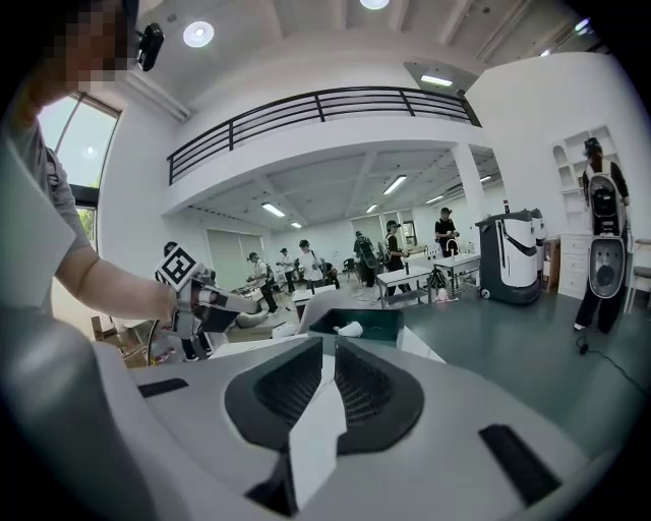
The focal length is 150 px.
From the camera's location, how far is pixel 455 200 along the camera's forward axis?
16.384 ft

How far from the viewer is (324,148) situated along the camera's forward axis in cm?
172.9

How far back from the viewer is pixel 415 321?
5.458 ft

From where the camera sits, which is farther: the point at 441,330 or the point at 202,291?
the point at 441,330

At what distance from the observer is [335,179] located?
3.22 meters

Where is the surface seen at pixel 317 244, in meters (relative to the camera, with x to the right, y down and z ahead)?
(-0.281, -0.630, 5.221)

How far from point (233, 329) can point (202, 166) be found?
327.0 centimetres

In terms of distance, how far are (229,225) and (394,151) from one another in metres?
4.64

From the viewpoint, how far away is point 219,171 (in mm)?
1807

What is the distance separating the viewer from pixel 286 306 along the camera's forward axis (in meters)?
4.04

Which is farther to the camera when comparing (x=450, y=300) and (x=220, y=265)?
(x=220, y=265)

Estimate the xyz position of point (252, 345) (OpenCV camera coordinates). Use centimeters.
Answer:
(-27.7, 31.2, 50.9)

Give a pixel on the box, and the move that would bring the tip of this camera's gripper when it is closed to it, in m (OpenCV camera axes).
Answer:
(371, 324), offset (0.151, 0.140, 0.350)

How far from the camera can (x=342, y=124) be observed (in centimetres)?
166.1

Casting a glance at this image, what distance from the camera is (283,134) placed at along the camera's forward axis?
1704 mm

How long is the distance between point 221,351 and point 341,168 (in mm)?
3249

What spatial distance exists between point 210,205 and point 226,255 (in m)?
1.55

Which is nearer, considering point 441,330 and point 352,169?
point 441,330
